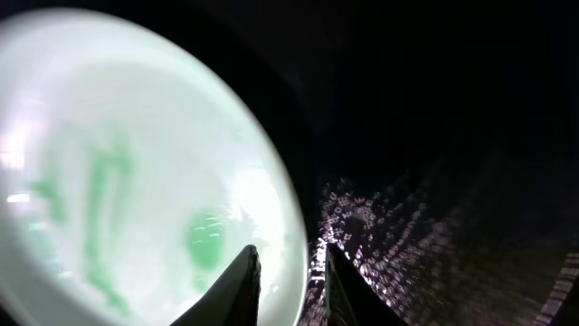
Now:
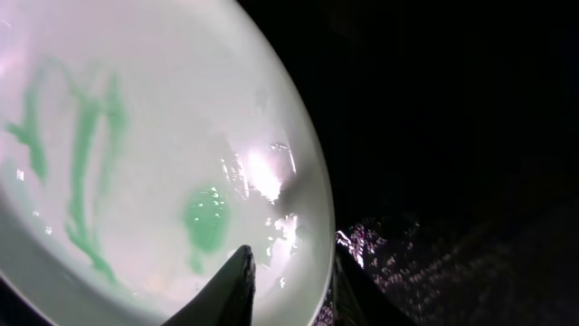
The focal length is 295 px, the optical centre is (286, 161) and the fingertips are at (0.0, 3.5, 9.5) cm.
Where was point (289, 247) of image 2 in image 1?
[278, 255]
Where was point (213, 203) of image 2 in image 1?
[210, 225]
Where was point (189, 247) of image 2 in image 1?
[191, 268]
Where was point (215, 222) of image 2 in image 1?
[212, 241]
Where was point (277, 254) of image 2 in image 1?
[268, 263]
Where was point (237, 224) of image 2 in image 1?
[231, 240]
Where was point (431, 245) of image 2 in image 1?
[387, 234]
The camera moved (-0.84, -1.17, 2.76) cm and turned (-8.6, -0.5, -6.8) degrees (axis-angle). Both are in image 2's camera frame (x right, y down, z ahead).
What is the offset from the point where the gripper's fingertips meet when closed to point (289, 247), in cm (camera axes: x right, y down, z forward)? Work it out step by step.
Same point in image 1: (278, 255)
Lens distortion: small
Without the rotation = (278, 255) rotated by (8.6, 0.5, 6.8) degrees = (273, 207)
Shift in y = 207 - 247 = -40 px
Pixels from centre = 207 - 161 = 46 px
Depth = (focal length · move down - pixels from centre · move ahead) / shift = (295 · (-1.17) - 46 · 2.76) / (-40) = (-345.15 - 126.96) / (-40) = -472.11 / (-40) = 11.8 cm
Right of the camera = (x - centre x) · depth / focal length = (289 - 286) · 11.8 / 295 = 0.1 cm
Down from the camera = (y - centre y) · depth / focal length = (247 - 161) · 11.8 / 295 = 3.4 cm
From the fingertips = (right, down, depth) - fingertips = (0.1, 3.4, 11.8) - (0.0, 3.5, 9.5) = (0.1, -0.1, 2.3) cm
Between the fingers? no
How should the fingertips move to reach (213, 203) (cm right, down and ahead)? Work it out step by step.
Same point in image 1: (210, 225)
Lens distortion: small
Without the rotation = (210, 225) rotated by (8.6, 0.5, 6.8) degrees = (210, 171)
Shift in y = 171 - 203 = -32 px
Pixels from centre = 171 - 161 = 10 px
Depth = (focal length · move down - pixels from centre · move ahead) / shift = (295 · (-1.17) - 10 · 2.76) / (-32) = (-345.15 - 27.6) / (-32) = -372.75 / (-32) = 11.6 cm
Right of the camera = (x - centre x) · depth / focal length = (213 - 286) · 11.6 / 295 = -2.9 cm
Down from the camera = (y - centre y) · depth / focal length = (203 - 161) · 11.6 / 295 = 1.7 cm
From the fingertips = (right, down, depth) - fingertips = (-2.9, 1.7, 11.6) - (0.0, 3.5, 9.5) = (-2.9, -1.8, 2.1) cm
Between the fingers? no
